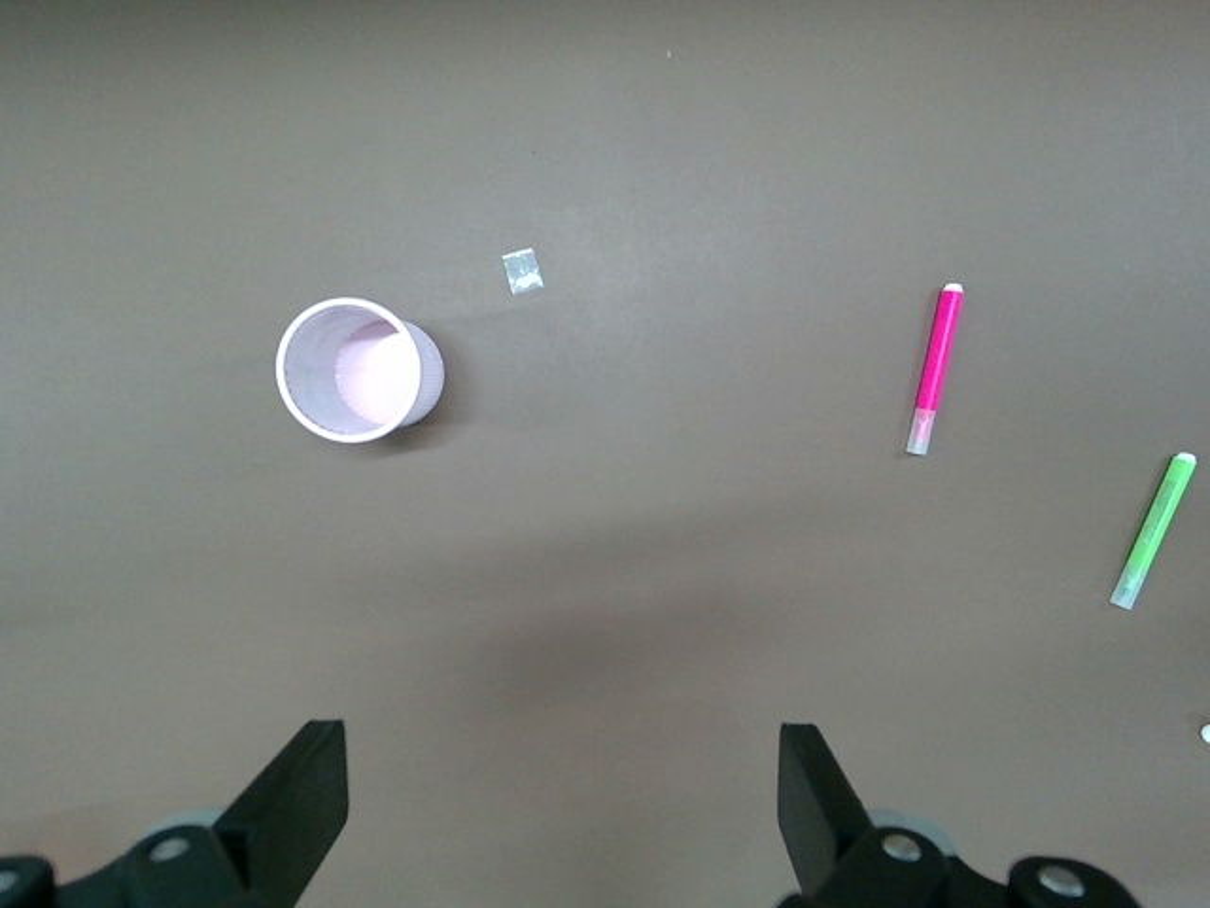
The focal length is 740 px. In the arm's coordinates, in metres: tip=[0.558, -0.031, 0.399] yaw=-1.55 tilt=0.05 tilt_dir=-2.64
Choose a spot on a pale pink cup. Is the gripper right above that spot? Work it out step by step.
Pale pink cup: at (356, 369)
Where the gripper would land: (587, 477)
Offset right in the image ≈ -0.164 m
Offset up in the image ≈ 0.083 m
Image right, in the arm's axes = (cos(yaw), sin(yaw)) = (cos(-1.55), sin(-1.55)) = (0.021, -1.000)
Image up, in the arm's axes = (-sin(yaw), cos(yaw)) = (1.000, 0.021)
Move = offset right × image right + offset up × image up = -0.164 × (0.021, -1.000) + 0.083 × (1.000, 0.021) = (0.080, 0.166) m
New position = tip + move = (0.558, -0.031) + (0.080, 0.166) = (0.638, 0.135) m
Distance to move = √(0.080² + 0.166²) = 0.184 m
Lined up (within 0.02 m)? 0.184 ≥ 0.02, so no
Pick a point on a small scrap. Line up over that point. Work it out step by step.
Small scrap: at (524, 275)
Where the gripper would land: (587, 477)
Offset right in the image ≈ -0.043 m
Offset up in the image ≈ 0.150 m
Image right, in the arm's axes = (cos(yaw), sin(yaw)) = (cos(-1.55), sin(-1.55)) = (0.021, -1.000)
Image up, in the arm's axes = (-sin(yaw), cos(yaw)) = (1.000, 0.021)
Move = offset right × image right + offset up × image up = -0.043 × (0.021, -1.000) + 0.150 × (1.000, 0.021) = (0.149, 0.046) m
New position = tip + move = (0.558, -0.031) + (0.149, 0.046) = (0.707, 0.015) m
Distance to move = √(0.149² + 0.046²) = 0.156 m
Already lined up (within 0.02 m)? 0.156 ≥ 0.02, so no
